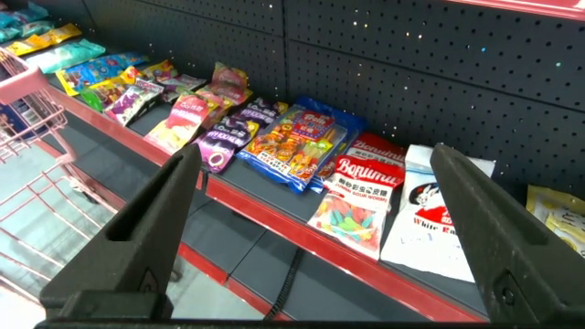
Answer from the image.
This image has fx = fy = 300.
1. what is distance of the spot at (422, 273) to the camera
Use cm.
46.0
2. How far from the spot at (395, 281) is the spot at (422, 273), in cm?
4.3
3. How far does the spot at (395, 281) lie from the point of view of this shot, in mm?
464
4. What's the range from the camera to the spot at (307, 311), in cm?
82.6
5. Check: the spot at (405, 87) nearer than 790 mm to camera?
Yes.
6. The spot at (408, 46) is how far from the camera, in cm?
53.8
